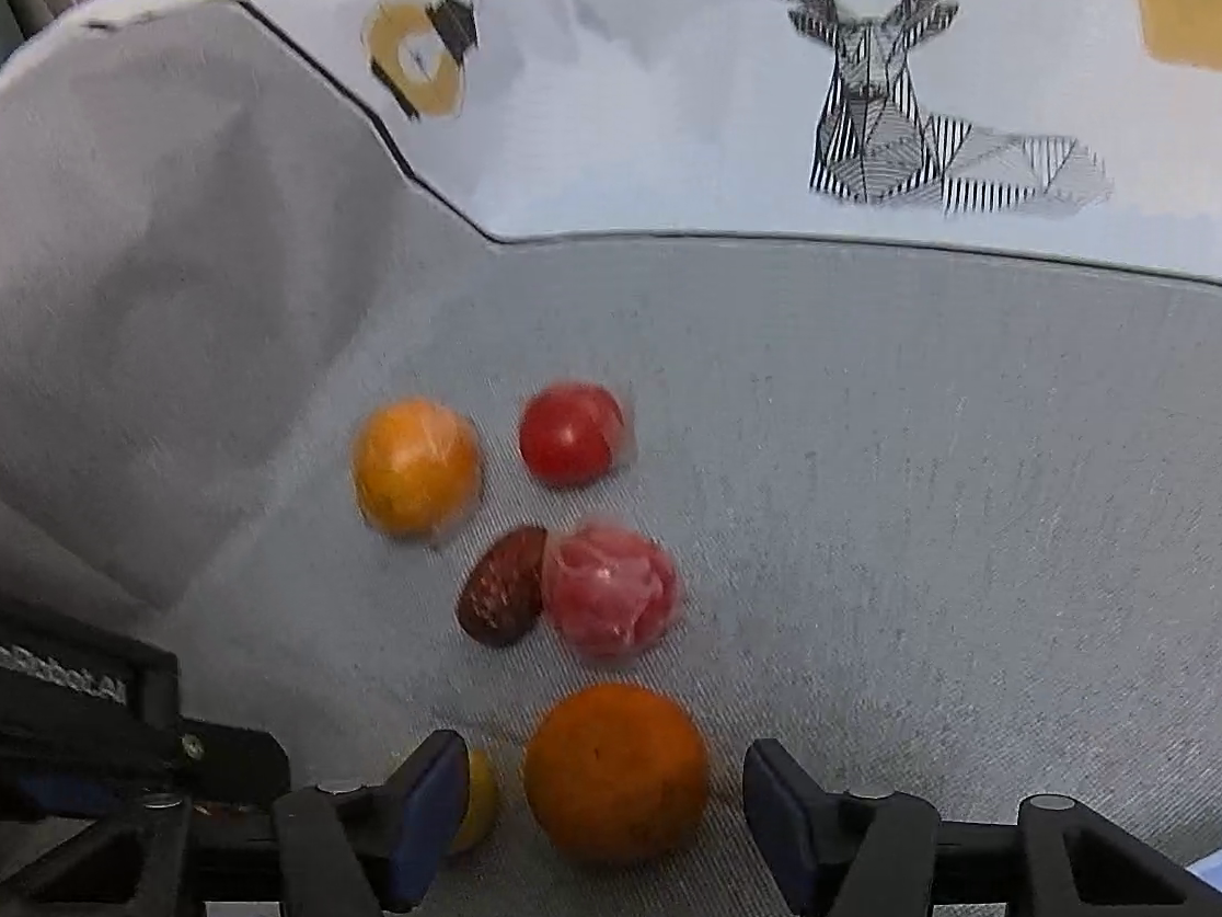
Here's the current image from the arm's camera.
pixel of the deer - (889, 99)
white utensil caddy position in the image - White utensil caddy not visible
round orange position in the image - (617, 772)
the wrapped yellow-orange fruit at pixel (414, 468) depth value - 22.3 centimeters
